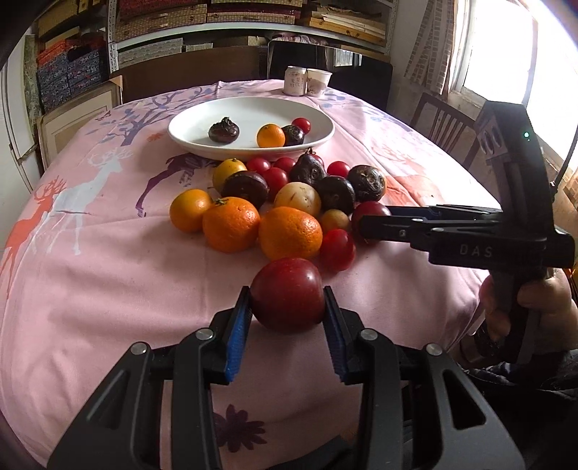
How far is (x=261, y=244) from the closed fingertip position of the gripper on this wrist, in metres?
0.044

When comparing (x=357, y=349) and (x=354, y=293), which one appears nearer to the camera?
(x=357, y=349)

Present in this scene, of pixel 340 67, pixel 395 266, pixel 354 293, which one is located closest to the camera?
pixel 354 293

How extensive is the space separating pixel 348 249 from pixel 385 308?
5.2 cm

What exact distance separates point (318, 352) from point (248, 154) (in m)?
0.201

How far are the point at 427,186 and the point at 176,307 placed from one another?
35.6cm

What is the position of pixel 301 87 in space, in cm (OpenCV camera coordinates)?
(4.4, -43.6, 53.5)

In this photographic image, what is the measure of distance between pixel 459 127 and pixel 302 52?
240.1 centimetres

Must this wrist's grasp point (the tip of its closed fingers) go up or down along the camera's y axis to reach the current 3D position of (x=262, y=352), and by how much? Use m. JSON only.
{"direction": "down", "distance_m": 0.033}

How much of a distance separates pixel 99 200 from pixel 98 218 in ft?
0.126

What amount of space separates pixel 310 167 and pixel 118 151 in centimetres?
32.8

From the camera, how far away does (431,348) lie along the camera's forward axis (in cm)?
6.2

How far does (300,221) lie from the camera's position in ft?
0.505

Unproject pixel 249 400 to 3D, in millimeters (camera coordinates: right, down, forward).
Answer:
(-20, 88, 96)

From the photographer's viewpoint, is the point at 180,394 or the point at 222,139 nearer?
the point at 180,394

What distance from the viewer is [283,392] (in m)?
0.101

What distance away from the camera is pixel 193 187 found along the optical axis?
9.06 inches

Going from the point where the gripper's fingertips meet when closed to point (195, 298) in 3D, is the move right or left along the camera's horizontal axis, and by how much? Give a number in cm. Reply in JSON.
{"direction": "left", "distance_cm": 6.4}

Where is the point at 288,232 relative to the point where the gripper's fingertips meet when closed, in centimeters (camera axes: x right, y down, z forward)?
(0.2, -3.8, 1.9)

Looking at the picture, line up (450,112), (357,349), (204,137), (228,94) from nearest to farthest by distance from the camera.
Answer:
(357,349) < (204,137) < (228,94) < (450,112)

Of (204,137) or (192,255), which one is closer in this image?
(192,255)

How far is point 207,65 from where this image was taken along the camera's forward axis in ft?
3.036

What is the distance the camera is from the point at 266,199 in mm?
203

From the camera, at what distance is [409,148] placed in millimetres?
380

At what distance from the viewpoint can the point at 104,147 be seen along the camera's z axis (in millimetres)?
292

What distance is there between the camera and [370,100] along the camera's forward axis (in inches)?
52.23

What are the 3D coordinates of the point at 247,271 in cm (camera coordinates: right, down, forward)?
(-2.9, 2.5, 16.5)
